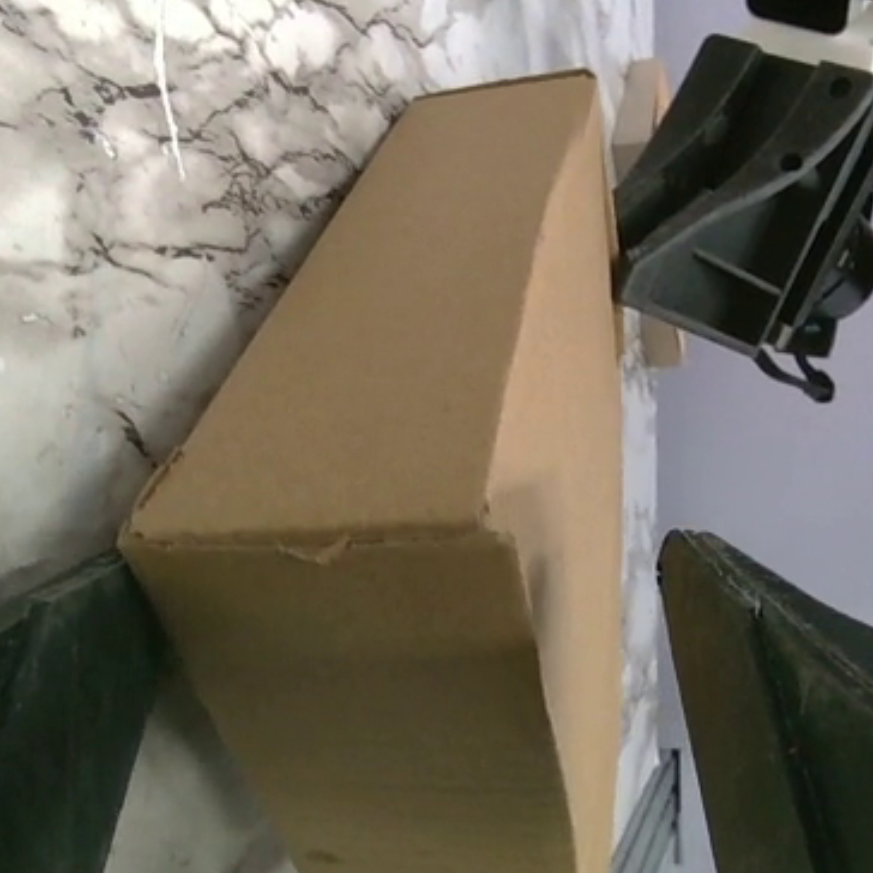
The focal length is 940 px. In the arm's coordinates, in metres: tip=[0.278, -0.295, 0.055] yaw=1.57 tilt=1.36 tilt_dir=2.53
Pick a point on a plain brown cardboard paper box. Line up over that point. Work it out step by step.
Plain brown cardboard paper box: pixel (372, 552)
Spot straight below the gripper: (414, 551)
Error right in the image: about -0.033 m
Error up in the image: about 0.002 m
Image right, in the arm's axes = (cos(yaw), sin(yaw)) = (cos(1.57), sin(1.57)) = (0.001, 1.000)
Image up, in the arm's axes = (-sin(yaw), cos(yaw)) = (-1.000, 0.001)
Move = error right * image right + error up * image up = -0.033 * (0.001, 1.000) + 0.002 * (-1.000, 0.001) = (-0.002, -0.033) m
Goal = tip + move = (0.278, -0.295) + (-0.002, -0.033) = (0.276, -0.328) m
Length of the move = sqrt((-0.002)^2 + (-0.033)^2) = 0.033 m
Already lined up (within 0.02 m)? 0.033 >= 0.02, so no
